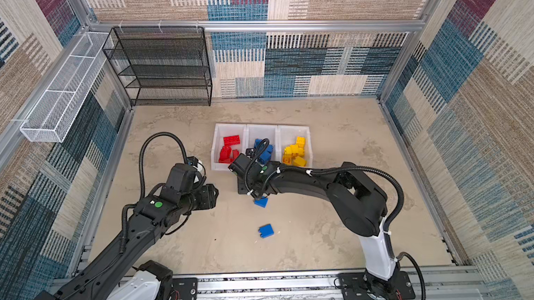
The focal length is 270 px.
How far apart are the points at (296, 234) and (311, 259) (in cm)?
8.3
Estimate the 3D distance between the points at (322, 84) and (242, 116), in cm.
40.0
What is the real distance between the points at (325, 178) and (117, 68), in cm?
96.7
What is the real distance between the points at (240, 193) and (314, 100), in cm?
60.9
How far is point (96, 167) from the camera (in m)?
1.00
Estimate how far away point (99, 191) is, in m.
1.01
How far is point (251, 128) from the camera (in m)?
1.03
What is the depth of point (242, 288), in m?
0.77
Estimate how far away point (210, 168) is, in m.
0.97
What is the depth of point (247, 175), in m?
0.73
